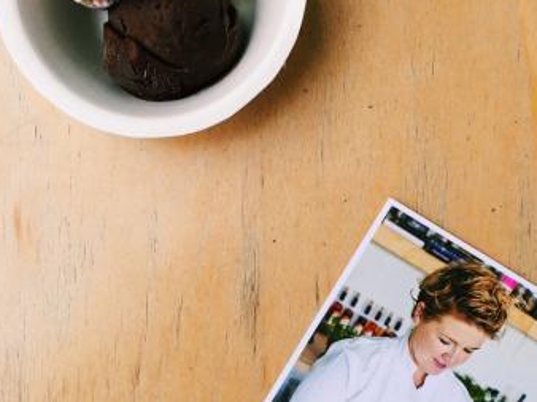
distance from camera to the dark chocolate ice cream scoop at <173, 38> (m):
0.505
